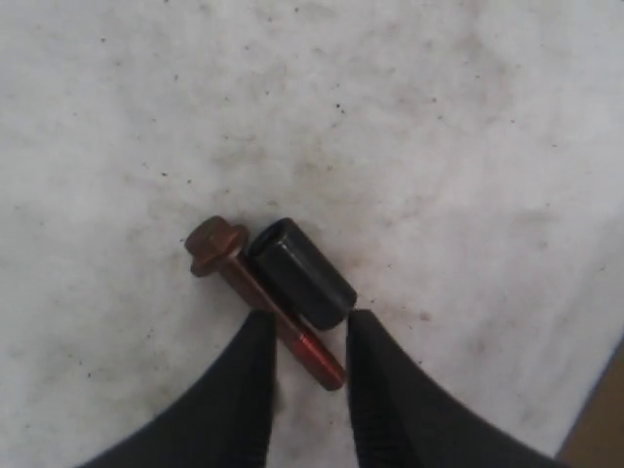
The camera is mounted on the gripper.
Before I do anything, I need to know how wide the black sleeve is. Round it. For the black sleeve, the width is 2cm.
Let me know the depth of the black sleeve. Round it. The camera sees the black sleeve at a depth of 14cm.
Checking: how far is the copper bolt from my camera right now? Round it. The camera is separated from the copper bolt by 14cm.
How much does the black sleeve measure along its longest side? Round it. From one end to the other, the black sleeve is roughly 4cm.
